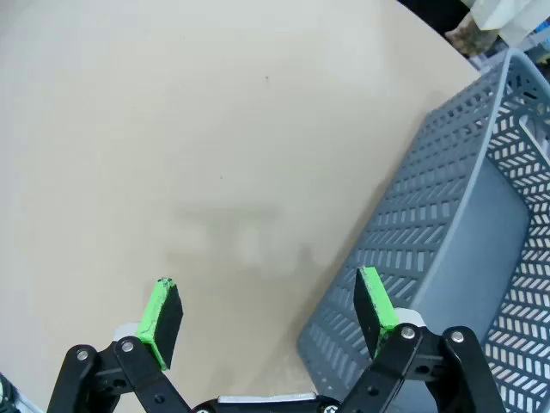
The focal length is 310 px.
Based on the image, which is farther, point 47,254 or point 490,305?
point 490,305

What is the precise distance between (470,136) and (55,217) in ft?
1.051

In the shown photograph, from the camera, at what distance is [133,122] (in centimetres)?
23.9

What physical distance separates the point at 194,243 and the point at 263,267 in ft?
0.188

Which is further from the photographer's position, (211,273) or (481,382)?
(211,273)

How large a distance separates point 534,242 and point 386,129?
21.6cm

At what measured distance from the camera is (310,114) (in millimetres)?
265

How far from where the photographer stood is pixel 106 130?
235 millimetres

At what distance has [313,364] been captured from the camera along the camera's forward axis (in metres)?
0.188

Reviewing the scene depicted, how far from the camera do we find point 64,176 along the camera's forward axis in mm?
224

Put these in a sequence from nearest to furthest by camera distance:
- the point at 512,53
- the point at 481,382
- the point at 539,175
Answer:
1. the point at 481,382
2. the point at 512,53
3. the point at 539,175

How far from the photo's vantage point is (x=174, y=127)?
9.63 inches

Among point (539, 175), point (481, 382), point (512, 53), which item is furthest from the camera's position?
point (539, 175)

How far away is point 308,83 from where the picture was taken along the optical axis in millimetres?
269

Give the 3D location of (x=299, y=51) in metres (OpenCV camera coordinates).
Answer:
(0.020, -0.151, 0.272)

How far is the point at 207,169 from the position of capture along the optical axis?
0.806ft

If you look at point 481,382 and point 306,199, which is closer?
point 481,382

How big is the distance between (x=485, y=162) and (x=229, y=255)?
0.277 m

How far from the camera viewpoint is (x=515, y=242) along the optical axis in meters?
0.278

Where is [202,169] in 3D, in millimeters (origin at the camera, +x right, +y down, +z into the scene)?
(-61, -33, 245)

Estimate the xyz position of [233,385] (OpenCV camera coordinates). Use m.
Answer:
(-0.037, 0.145, 0.227)

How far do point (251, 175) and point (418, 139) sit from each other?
15.9 cm

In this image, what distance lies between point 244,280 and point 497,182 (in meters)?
0.280
